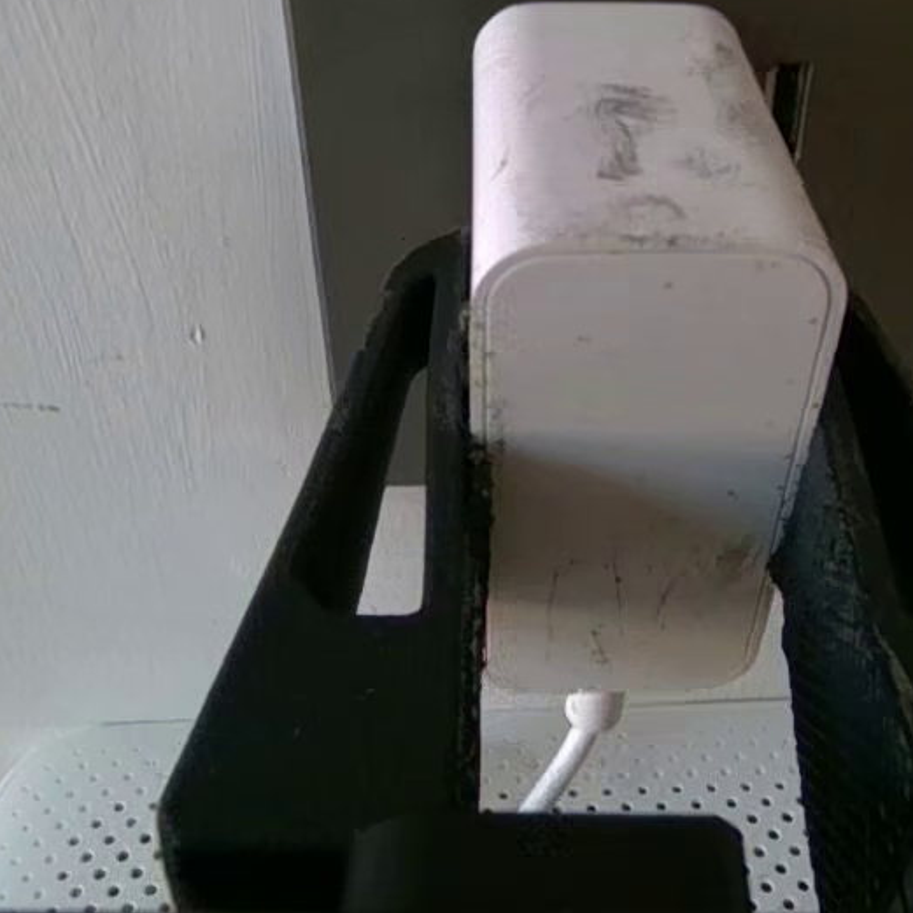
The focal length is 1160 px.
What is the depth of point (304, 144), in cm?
14.4
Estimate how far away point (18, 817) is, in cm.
20.2
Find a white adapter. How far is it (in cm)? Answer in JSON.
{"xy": [652, 263], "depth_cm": 8.9}
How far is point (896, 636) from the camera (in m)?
0.08
